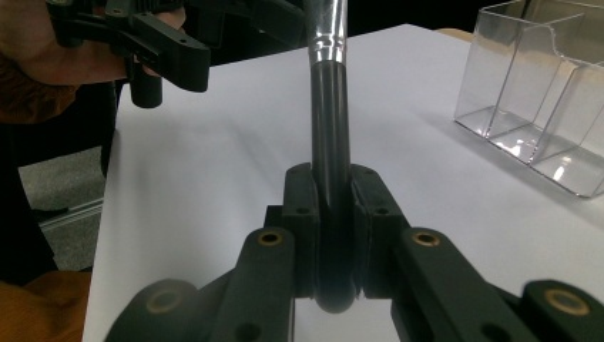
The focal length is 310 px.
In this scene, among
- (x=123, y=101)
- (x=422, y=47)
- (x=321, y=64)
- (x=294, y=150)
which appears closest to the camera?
(x=321, y=64)

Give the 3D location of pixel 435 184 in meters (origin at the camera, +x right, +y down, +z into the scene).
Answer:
(0.103, 0.011, 0.238)

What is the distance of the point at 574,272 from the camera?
6.83 inches

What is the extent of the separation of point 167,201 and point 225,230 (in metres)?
0.064

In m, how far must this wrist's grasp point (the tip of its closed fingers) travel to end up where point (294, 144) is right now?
0.187

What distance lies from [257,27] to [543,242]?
0.777ft

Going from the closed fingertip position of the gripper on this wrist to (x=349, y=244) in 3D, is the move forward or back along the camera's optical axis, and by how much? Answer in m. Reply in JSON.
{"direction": "back", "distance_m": 0.034}

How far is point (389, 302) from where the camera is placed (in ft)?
0.560

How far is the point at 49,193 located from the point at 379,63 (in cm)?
154.4

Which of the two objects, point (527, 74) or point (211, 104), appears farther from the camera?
point (211, 104)

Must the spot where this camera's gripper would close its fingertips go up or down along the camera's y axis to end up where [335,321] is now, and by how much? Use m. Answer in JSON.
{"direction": "down", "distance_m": 0.074}

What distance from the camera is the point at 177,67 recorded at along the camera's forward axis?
0.446ft

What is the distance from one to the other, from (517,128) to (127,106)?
1.406 ft

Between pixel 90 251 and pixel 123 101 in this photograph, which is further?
pixel 90 251

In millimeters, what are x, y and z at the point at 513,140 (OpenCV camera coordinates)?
(170, -24, 246)

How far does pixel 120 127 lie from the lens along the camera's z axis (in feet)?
1.163

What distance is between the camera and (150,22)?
13.8 cm

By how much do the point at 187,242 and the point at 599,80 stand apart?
0.277 m

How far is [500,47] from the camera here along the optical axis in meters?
0.232

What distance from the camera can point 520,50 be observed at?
0.715ft

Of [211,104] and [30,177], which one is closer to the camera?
[211,104]

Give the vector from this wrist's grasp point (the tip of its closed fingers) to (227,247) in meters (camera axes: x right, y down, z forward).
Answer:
(-0.059, 0.045, 0.097)

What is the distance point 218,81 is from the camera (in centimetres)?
43.1

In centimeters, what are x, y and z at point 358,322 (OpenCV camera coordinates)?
(3.0, 8.1, 16.4)

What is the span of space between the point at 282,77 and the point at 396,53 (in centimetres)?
17.5

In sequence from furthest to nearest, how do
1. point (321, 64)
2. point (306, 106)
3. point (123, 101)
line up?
point (123, 101) → point (306, 106) → point (321, 64)

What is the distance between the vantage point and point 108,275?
0.198 meters
